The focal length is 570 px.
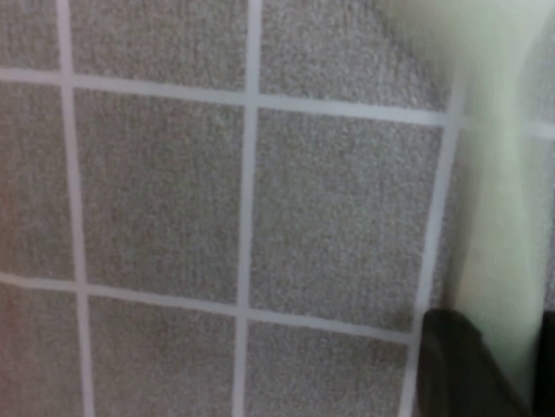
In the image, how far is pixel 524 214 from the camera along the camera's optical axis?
0.106 m

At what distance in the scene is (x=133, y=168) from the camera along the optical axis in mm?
124

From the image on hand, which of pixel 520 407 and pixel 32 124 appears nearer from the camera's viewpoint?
pixel 520 407

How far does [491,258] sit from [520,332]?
0.053ft

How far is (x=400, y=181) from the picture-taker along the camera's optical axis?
112 millimetres

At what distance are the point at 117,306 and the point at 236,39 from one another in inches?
2.75

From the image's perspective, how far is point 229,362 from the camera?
137 millimetres

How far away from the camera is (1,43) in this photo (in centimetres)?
12.1

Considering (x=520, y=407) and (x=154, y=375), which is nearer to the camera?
(x=520, y=407)

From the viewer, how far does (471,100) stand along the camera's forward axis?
0.104m

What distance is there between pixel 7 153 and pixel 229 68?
0.186ft

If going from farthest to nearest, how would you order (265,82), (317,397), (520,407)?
(317,397)
(265,82)
(520,407)

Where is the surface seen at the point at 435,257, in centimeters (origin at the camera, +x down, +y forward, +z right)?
(1.0, 11.5, 3.2)

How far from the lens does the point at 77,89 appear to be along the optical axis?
0.397ft

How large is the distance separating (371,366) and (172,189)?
5.9 cm

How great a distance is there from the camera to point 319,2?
10.5 cm

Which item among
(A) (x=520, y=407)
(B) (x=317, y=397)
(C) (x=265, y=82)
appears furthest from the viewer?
(B) (x=317, y=397)

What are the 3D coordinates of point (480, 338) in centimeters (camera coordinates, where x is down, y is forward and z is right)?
(2.2, 9.8, 3.5)

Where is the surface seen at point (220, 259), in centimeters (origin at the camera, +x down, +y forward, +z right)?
(1.2, 12.7, -1.3)

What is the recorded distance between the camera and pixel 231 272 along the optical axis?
128 mm

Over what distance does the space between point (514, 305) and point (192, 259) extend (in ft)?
0.223

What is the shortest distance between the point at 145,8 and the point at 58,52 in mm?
22

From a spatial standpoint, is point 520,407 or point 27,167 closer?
point 520,407
